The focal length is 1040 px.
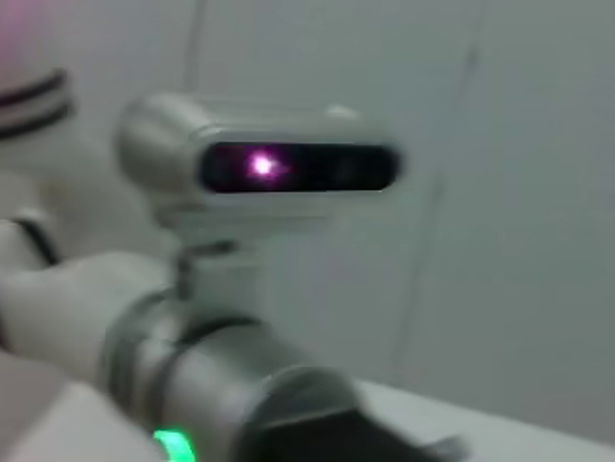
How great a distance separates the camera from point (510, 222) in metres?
1.352

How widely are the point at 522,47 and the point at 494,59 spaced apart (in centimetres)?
3.7

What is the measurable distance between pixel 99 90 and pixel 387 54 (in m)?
0.425

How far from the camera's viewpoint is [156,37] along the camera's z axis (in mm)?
1447

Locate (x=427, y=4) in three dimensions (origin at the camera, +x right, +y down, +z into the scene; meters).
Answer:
(0.148, -0.280, 1.293)

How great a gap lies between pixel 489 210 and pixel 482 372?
0.238 metres

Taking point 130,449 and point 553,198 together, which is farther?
point 553,198

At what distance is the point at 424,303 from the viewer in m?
1.427

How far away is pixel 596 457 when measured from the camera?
0.693 m

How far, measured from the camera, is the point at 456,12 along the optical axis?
4.223 feet

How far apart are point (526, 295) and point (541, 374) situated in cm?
11.8

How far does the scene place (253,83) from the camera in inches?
54.73

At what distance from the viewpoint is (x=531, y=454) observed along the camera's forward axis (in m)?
0.678

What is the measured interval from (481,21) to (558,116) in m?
0.153

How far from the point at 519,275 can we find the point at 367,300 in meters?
0.216

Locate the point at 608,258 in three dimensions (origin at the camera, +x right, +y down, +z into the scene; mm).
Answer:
(390, 36, 1328)

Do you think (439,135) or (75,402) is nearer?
(75,402)

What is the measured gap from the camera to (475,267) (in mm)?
1388

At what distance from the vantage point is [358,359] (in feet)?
4.856

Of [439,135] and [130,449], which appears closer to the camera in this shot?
[130,449]

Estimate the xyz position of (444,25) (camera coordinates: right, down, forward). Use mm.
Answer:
(170, -255, 1296)
